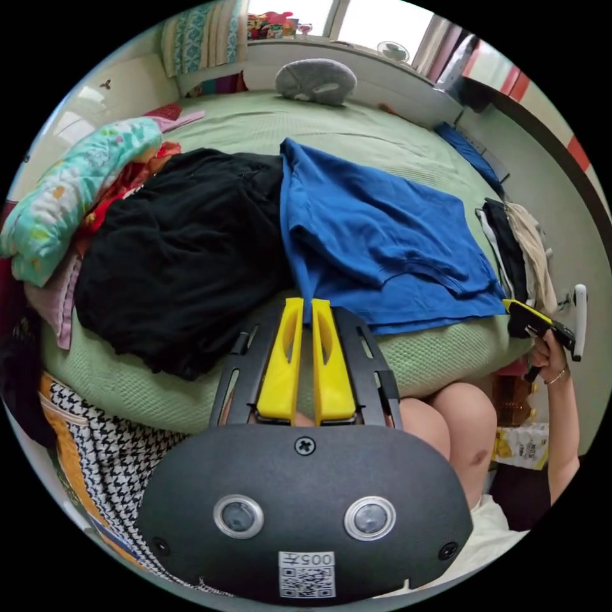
Tell me the distance between the black garment seen at (180, 255) and point (233, 304). (in mm) Tell me briefly.
About 110mm apart.
Pick the farther one: the black garment seen at (180, 255) or point (266, 184). Answer in a sentence.
Point (266, 184) is further.
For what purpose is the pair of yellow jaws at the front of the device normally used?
Gripping and picking up objects
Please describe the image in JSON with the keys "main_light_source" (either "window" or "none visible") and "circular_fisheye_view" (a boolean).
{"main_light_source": "window", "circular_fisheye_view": true}
What distance separates point (431, 169) from the camera (mm)? Tell me briefly.
Maybe 464mm.
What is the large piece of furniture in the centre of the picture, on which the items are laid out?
It is a bed with a light green cover.
distance camera point (192, 402)
(in mm) Tell me briefly.
Around 217mm.
